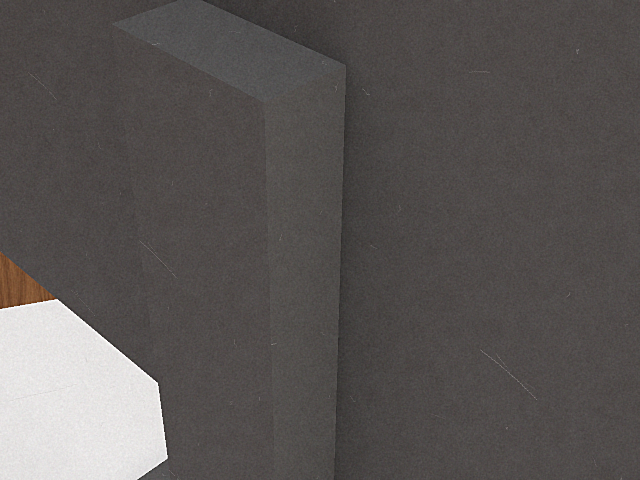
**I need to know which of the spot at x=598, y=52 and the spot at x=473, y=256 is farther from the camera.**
The spot at x=473, y=256

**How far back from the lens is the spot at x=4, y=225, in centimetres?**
42.1 cm

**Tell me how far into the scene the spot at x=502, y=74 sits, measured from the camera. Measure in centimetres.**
18.6 cm

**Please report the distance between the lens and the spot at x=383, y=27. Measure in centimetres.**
20.3 cm

